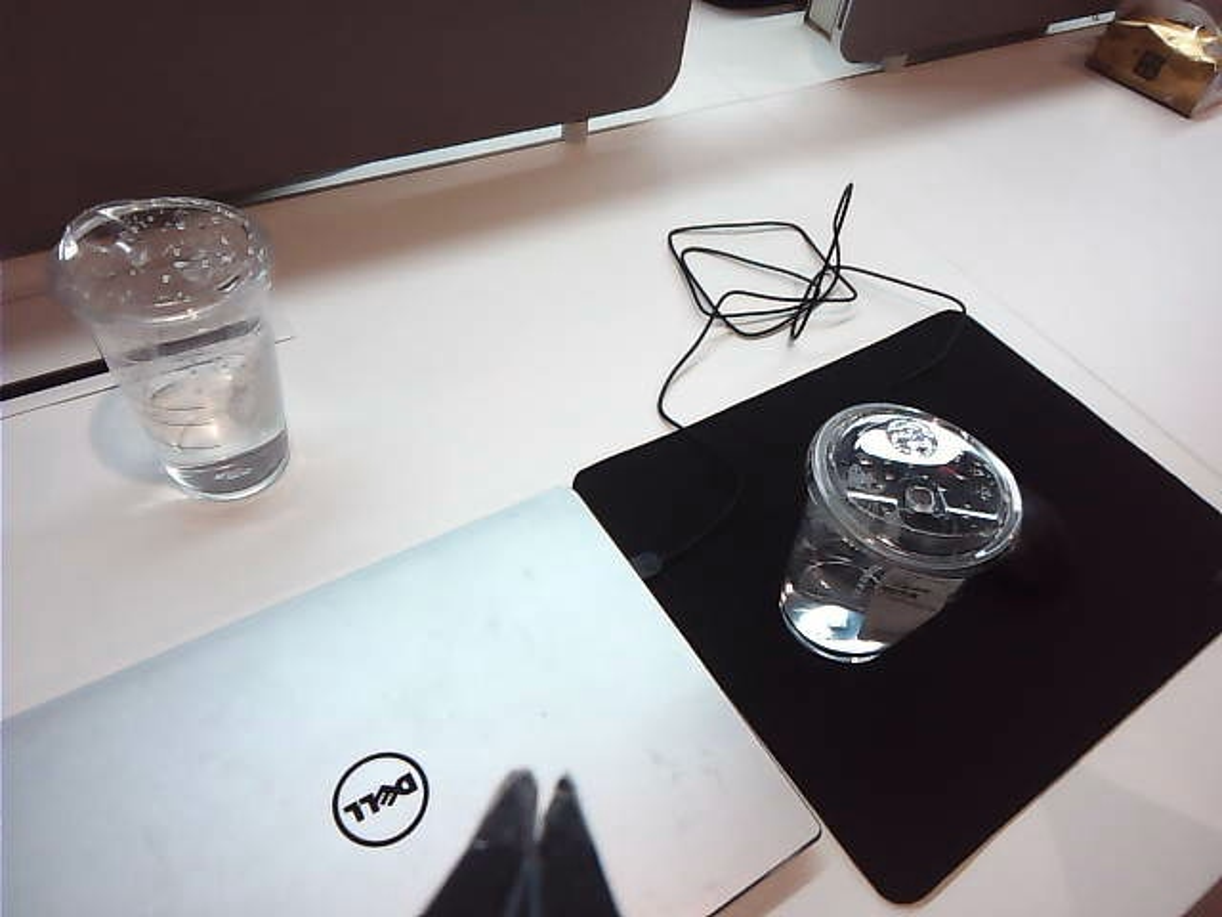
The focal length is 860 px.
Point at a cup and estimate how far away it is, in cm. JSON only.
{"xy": [167, 276], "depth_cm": 39.7}
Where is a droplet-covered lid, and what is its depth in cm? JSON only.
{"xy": [913, 488], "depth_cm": 39.2}
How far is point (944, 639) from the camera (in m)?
0.485
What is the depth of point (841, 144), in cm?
84.1
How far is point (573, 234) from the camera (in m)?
0.698
